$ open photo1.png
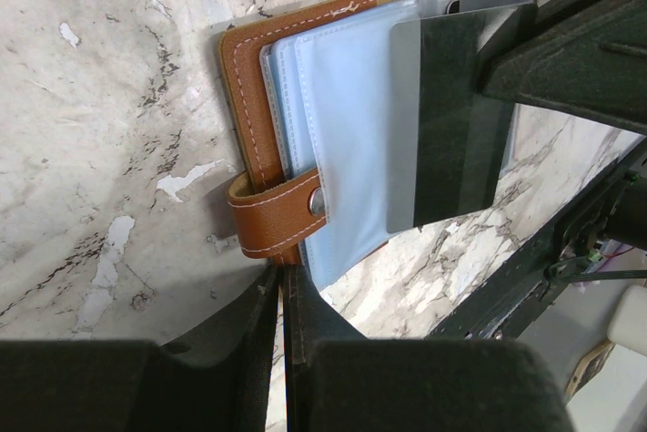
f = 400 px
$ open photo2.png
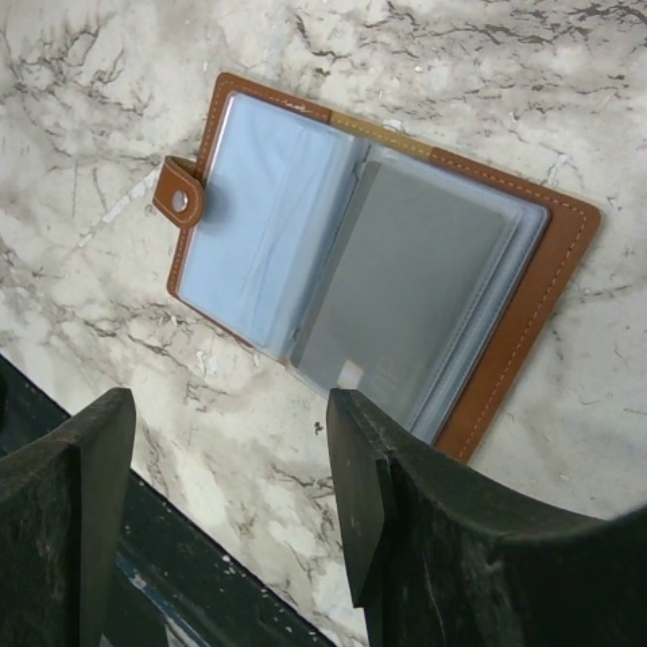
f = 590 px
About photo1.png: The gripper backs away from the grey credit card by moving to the left.
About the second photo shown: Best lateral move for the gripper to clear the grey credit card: left.
